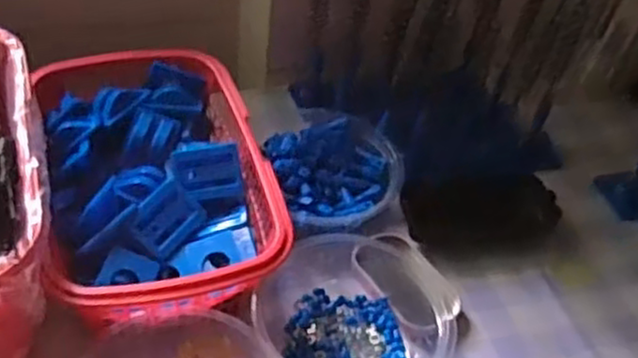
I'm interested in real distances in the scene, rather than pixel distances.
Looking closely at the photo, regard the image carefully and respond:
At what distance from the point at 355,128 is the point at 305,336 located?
168 millimetres

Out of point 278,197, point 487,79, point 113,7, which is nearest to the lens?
point 278,197

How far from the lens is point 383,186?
0.525m

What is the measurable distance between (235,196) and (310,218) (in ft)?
0.178

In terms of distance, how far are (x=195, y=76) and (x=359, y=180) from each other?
14.3 cm

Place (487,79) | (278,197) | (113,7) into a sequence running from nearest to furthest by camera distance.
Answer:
(278,197), (487,79), (113,7)

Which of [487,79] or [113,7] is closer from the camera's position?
[487,79]

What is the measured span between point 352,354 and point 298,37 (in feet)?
0.857

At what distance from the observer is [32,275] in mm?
348

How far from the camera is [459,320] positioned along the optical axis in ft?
1.585

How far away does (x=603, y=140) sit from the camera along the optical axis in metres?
0.626

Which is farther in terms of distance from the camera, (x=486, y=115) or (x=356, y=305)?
(x=486, y=115)

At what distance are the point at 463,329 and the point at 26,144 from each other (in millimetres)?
295

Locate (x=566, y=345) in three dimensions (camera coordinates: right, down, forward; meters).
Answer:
(0.157, 0.106, 0.484)

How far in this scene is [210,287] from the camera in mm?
415

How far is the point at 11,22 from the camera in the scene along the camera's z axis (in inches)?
32.15

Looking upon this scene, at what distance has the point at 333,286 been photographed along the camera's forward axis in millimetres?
491

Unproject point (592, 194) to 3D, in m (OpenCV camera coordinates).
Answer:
(0.208, 0.012, 0.581)

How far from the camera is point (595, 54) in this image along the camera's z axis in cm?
64.8

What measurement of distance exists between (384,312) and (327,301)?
0.120ft

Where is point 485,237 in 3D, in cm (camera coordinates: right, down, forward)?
(11.7, 4.1, 53.1)

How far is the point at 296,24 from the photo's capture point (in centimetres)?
58.0
